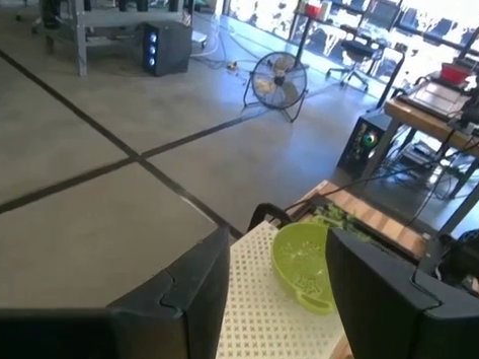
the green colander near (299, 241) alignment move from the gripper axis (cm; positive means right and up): (6.4, -21.6)
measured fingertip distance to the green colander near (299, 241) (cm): 44.3
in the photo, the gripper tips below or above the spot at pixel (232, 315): above
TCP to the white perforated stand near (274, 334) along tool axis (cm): 25.2
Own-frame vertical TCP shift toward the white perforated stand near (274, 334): down
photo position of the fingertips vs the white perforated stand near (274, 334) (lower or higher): higher
